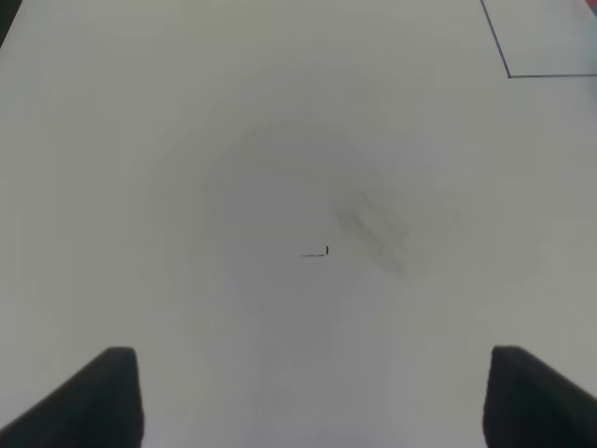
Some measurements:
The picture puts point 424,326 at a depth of 35.7cm.
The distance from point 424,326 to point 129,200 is 22.7cm.
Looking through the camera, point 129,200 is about 41.8cm away.
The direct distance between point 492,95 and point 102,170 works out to 31.8cm.
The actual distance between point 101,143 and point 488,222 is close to 29.9cm.
